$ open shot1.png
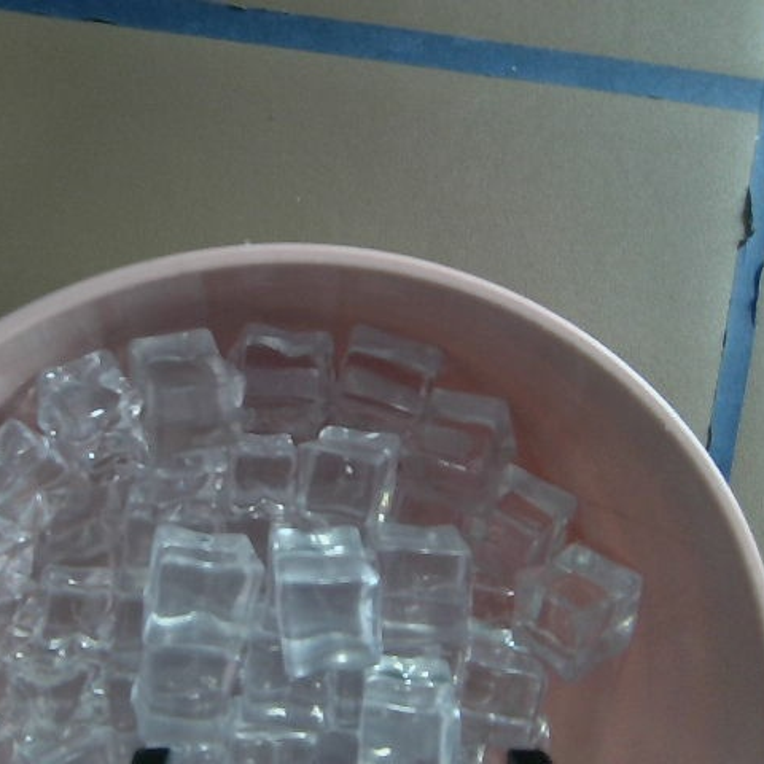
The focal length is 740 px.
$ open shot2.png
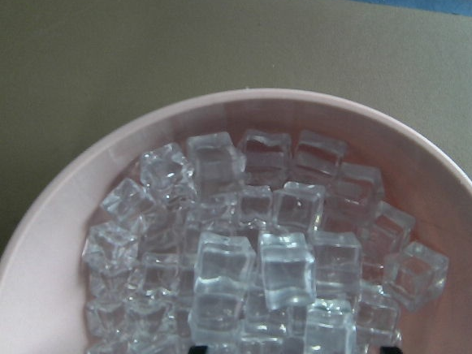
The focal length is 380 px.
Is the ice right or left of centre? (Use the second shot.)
right
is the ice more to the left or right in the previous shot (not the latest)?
right
